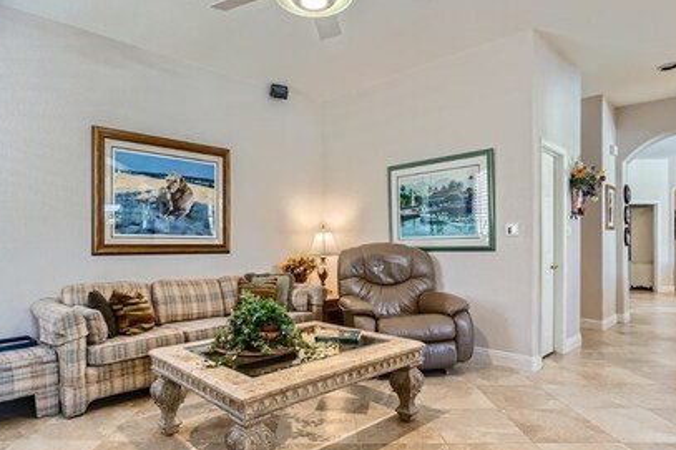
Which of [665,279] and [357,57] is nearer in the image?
[357,57]

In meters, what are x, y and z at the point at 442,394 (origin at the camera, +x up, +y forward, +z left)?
(-1.24, 2.95, -0.75)

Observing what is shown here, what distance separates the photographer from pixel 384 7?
3132mm

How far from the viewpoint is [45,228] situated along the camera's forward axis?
311cm

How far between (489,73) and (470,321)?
7.19ft

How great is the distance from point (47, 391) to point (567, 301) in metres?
4.53

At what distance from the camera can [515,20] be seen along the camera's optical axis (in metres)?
3.43

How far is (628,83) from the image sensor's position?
16.4ft

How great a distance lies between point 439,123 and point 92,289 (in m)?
3.47

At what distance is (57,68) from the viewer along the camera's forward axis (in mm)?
3214

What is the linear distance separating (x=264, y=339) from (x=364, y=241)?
2.80m

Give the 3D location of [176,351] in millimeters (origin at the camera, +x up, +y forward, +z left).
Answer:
(-738, 2302, 942)

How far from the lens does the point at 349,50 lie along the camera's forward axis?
12.7 ft

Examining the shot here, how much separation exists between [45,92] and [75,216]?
38.8 inches

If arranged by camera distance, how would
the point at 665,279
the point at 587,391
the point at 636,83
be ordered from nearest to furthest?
the point at 587,391 < the point at 636,83 < the point at 665,279

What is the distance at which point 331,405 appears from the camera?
270 centimetres

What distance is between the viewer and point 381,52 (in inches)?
154

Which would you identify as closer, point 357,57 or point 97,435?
point 97,435

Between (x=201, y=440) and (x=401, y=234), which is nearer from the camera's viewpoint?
(x=201, y=440)

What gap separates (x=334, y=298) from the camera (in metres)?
4.80

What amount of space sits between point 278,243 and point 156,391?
8.44ft

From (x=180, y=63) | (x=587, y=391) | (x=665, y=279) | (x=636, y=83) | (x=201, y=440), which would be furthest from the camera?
(x=665, y=279)

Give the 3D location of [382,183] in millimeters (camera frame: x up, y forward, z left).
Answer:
(448, 4633, -483)
